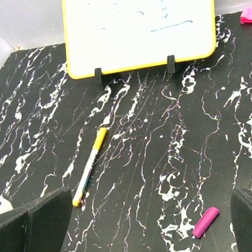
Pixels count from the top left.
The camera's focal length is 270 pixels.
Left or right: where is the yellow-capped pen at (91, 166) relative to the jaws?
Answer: left
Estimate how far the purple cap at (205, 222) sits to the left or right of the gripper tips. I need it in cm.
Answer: 5.8 right
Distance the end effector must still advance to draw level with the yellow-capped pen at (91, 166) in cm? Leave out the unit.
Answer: 19.2
